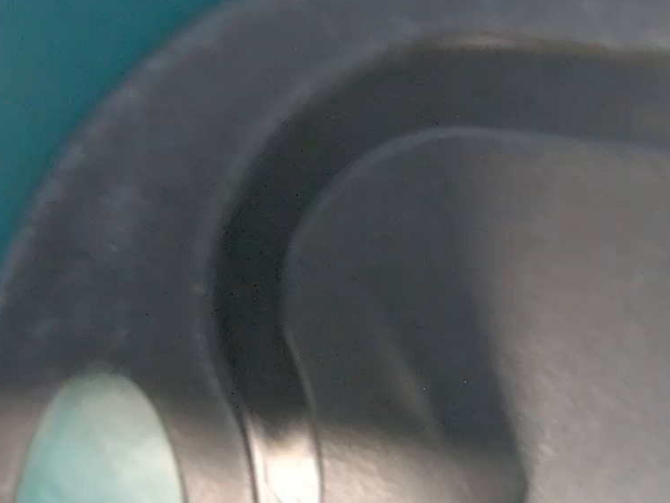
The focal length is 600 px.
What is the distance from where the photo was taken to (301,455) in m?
0.092

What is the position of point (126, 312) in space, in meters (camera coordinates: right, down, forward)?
(-0.027, 0.007, 0.075)

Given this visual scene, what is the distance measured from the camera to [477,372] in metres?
0.093

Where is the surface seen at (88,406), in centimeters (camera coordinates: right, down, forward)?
(-3.4, 2.0, 8.0)

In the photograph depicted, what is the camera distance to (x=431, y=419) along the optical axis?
3.72 inches

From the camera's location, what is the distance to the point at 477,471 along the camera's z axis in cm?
10.0

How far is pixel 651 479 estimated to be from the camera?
0.352 feet

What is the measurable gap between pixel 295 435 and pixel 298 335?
16 mm

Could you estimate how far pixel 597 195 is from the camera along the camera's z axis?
0.085 metres

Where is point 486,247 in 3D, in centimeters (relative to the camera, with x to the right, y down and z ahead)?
(1.9, -0.1, 8.4)

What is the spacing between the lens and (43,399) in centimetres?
7.8

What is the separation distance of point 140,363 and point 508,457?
58 millimetres

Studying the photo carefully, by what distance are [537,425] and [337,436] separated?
0.100 ft

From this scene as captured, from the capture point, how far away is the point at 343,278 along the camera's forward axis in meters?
0.082

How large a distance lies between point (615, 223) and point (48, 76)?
74mm

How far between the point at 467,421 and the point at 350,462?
0.018 meters

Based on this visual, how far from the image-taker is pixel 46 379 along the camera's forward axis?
3.01 inches
